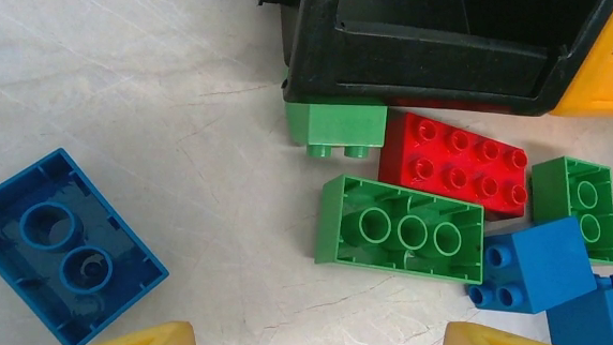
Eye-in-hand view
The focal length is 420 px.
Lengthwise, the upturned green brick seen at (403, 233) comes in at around 65 millimeters.
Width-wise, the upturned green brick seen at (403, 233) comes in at 31 millimeters.
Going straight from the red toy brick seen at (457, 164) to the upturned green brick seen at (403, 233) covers 38 millimeters.
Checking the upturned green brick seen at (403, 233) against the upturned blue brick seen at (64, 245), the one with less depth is the upturned blue brick.
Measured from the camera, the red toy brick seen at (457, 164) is 174 millimeters away.
